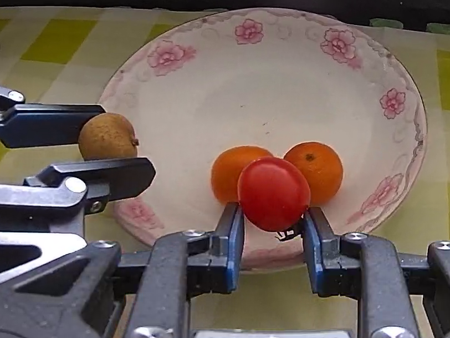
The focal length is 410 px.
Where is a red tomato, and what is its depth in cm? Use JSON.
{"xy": [274, 190], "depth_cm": 13.6}
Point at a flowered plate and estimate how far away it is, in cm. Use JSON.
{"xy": [274, 80], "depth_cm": 26.6}
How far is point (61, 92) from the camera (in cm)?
27.9
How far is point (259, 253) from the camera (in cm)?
17.0
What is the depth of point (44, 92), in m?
0.28
